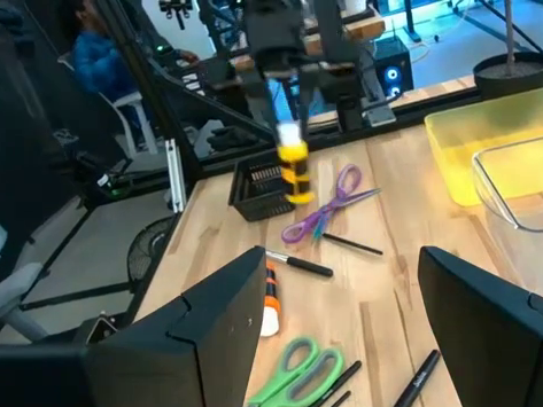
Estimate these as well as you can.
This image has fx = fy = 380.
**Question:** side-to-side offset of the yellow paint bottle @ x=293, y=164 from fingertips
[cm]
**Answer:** 3.9 centimeters left

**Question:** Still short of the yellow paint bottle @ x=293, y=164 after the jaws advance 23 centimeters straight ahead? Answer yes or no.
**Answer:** Yes

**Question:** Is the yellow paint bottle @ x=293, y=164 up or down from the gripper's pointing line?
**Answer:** Down

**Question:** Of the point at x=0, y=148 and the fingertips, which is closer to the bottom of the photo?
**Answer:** The fingertips

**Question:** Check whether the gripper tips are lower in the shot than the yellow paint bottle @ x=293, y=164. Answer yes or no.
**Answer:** Yes

